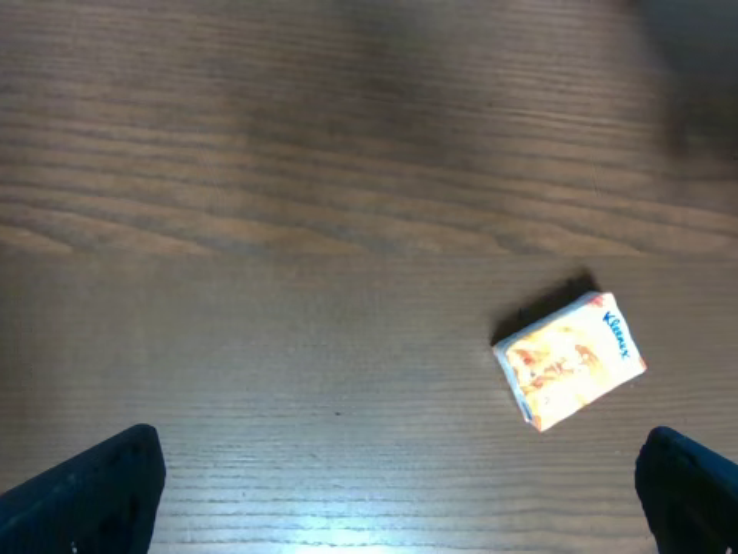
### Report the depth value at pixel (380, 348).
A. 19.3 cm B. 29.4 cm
B

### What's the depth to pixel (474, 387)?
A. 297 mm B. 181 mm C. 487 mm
A

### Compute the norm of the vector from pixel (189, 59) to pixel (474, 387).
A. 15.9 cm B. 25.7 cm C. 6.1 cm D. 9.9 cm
B

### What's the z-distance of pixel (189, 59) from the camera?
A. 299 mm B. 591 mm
A

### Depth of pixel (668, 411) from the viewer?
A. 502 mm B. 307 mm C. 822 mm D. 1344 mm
B

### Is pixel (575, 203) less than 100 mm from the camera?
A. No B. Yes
A

